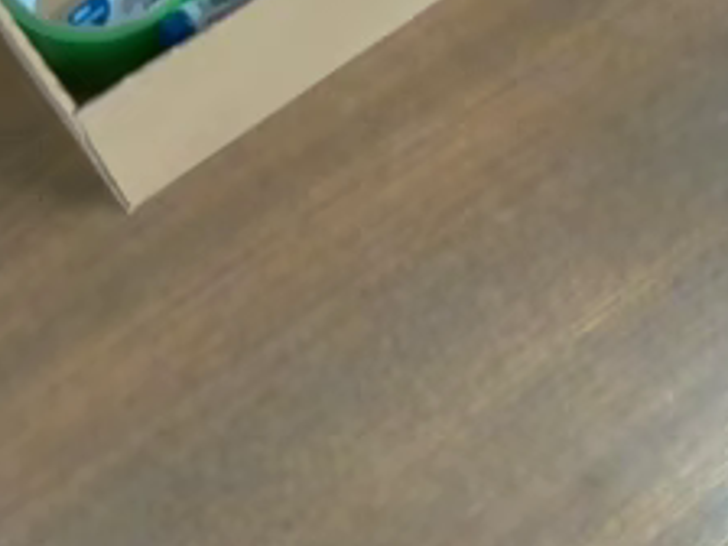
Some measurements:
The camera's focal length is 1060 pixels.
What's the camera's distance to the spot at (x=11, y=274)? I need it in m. It's about 0.432 metres away.
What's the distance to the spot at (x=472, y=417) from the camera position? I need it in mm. Looks like 419 millimetres.
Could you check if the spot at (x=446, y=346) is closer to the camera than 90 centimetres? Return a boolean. true
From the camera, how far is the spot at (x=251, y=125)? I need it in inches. I'd estimate 17.5 inches.
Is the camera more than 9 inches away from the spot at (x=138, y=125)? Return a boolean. true
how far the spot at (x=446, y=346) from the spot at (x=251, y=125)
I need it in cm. Just about 12.3 centimetres.
